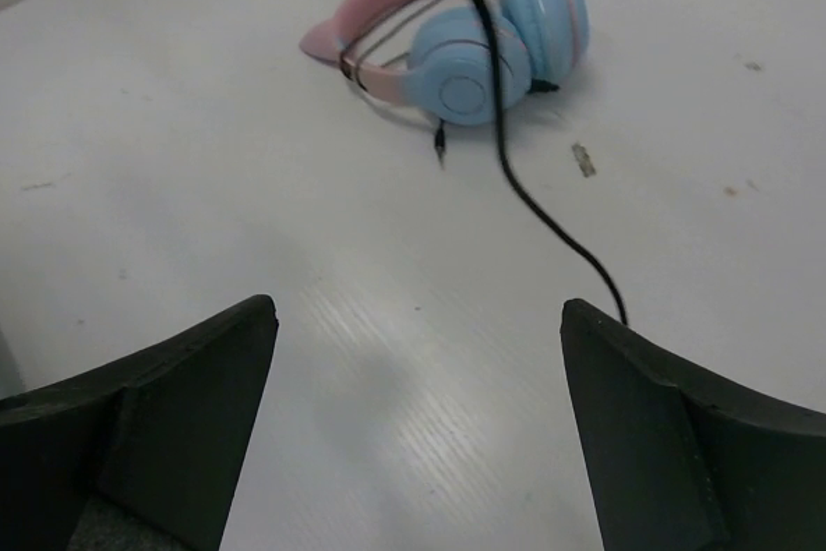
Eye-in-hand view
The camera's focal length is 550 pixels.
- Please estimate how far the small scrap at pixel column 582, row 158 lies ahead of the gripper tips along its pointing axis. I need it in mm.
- 220 mm.
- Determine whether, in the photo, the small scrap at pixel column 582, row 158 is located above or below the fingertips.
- Above.
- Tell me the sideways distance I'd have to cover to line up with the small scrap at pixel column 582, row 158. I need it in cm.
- 11.0 cm right.
